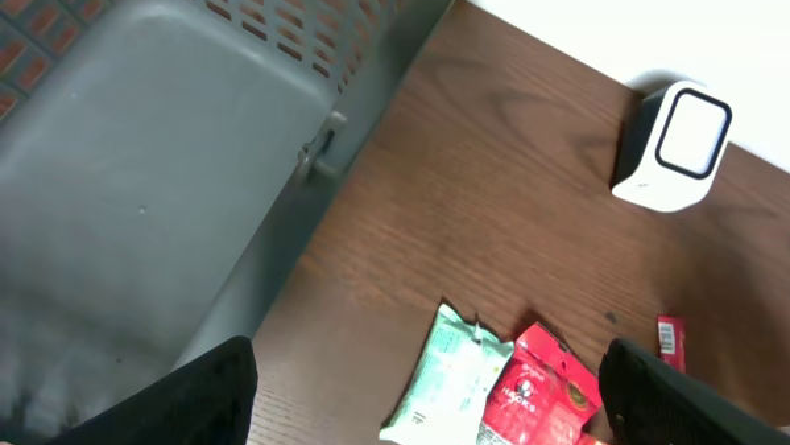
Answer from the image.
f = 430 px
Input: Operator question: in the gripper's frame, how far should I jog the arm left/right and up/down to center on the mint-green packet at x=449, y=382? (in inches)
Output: Right 0.9 inches; down 9.5 inches
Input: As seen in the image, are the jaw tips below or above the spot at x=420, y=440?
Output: Above
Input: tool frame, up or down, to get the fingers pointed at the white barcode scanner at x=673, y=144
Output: Down
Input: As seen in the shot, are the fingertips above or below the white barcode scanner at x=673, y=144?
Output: Below
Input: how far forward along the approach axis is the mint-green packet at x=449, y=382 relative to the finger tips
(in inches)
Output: 8.3 inches
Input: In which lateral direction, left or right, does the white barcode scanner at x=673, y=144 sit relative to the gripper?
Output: Right
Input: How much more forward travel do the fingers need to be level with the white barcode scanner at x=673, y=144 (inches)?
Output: 14.2 inches
